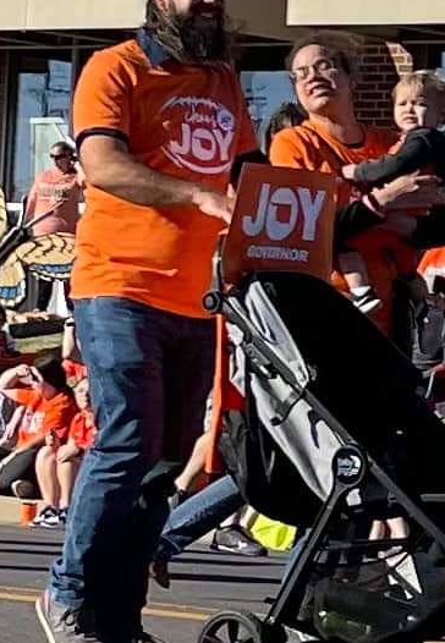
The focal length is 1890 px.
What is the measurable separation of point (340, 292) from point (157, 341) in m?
0.59

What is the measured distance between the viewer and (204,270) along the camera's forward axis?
19.4 feet

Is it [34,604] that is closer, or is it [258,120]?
[34,604]

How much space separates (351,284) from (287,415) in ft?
3.89

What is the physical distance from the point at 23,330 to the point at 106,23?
105 inches

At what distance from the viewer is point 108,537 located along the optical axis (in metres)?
5.81

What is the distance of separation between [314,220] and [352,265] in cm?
76

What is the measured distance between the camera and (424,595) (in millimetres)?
5294

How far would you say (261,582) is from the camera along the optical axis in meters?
8.35

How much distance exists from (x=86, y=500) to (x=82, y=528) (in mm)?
88

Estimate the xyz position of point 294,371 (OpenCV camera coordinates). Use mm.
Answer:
(205, 142, 5432)

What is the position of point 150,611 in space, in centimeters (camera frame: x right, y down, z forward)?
(-27, 111, 721)

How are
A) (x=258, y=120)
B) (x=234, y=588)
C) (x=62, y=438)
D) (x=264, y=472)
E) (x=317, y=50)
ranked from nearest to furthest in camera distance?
(x=264, y=472) → (x=317, y=50) → (x=234, y=588) → (x=62, y=438) → (x=258, y=120)

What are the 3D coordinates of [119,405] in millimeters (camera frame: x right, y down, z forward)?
(-313, 254, 5736)

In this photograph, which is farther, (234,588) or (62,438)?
(62,438)

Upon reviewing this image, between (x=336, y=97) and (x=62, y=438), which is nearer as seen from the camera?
(x=336, y=97)

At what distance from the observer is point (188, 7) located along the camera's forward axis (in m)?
5.83

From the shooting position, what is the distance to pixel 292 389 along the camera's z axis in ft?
17.8

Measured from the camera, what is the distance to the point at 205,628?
18.5 feet

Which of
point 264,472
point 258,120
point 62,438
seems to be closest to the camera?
point 264,472

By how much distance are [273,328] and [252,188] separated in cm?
41

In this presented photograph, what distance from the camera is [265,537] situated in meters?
9.74

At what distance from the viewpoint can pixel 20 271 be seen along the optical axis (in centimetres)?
1538
